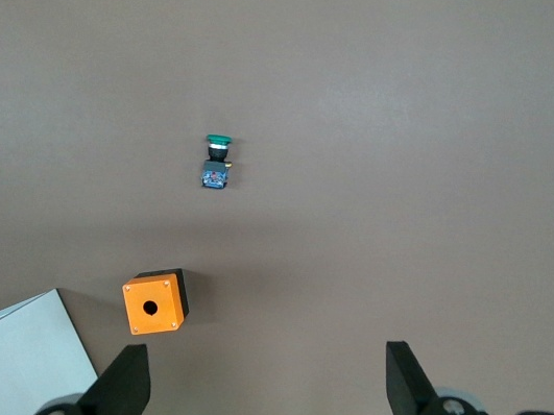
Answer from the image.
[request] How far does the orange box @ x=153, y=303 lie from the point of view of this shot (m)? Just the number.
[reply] 0.613
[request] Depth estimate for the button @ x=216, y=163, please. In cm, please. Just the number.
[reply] 60.8
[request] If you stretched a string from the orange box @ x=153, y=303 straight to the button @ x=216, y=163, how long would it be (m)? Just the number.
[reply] 0.231
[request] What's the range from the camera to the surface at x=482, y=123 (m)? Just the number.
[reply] 0.595
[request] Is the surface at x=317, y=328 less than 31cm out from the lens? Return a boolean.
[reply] False
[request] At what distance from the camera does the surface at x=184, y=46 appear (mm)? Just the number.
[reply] 610
